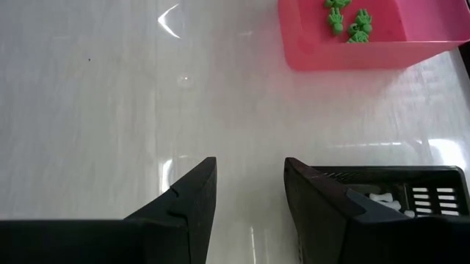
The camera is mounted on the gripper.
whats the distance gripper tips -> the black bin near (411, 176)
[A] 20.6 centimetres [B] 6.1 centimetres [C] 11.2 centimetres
A
